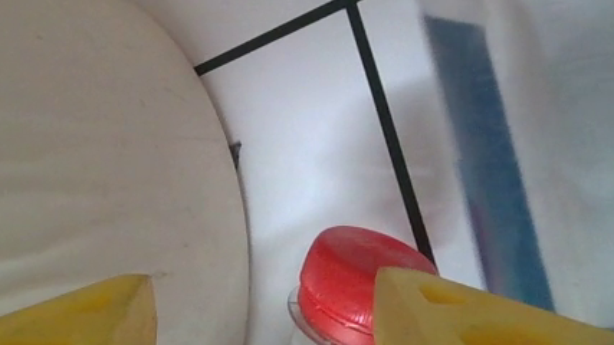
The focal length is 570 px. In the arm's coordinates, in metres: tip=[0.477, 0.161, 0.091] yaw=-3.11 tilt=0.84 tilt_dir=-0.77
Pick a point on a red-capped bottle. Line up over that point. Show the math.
Red-capped bottle: at (328, 316)
Spot straight below the gripper: (360, 266)
Error right in the picture ≈ -0.005 m
Error up in the picture ≈ -0.011 m
Picture right, in the arm's axes = (cos(yaw), sin(yaw)) = (cos(-3.11), sin(-3.11)) = (-1.000, -0.032)
Picture up, in the arm's axes = (-sin(yaw), cos(yaw)) = (0.032, -1.000)
Move = error right · picture right + error up · picture up = -0.005 · (-1.000, -0.032) + (-0.011) · (0.032, -1.000) = (0.005, 0.011) m
New position = tip + move = (0.477, 0.161) + (0.005, 0.011) = (0.482, 0.172) m
Distance to move = √(0.005² + 0.011²) = 0.012 m
Lined up before moving (within 0.02 m)? 0.012 < 0.02, so yes
